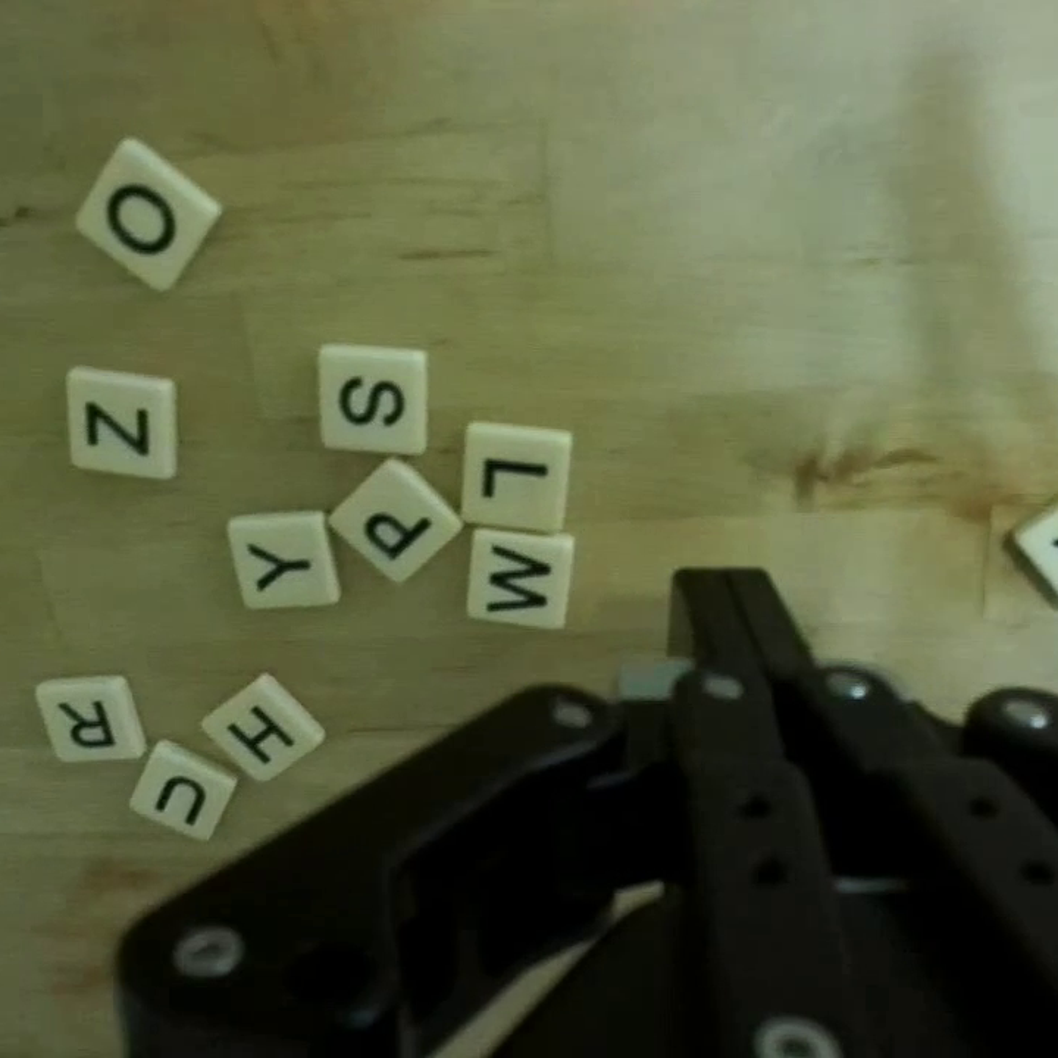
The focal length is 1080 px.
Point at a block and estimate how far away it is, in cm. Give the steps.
Position in the image: (150, 215)
Endpoints: (97, 178), (196, 252)
Span in the image = √((196 - 97)² + (252 - 178)²) = 124 px
Real span ≈ 2.0 cm
Depth = focal length · real span / span in the image = 1080 · 2.0 / 124 = 17.4 cm
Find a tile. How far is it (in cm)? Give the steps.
Position in the image: (398, 523)
Endpoints: (360, 484), (431, 556)
Span in the image = √((431 - 360)² + (556 - 484)²) = 101 px
Real span ≈ 1.9 cm
Depth = focal length · real span / span in the image = 1080 · 1.9 / 101 = 20.3 cm
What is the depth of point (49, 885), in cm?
24.9
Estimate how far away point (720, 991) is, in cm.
7.3
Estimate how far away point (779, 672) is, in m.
0.135
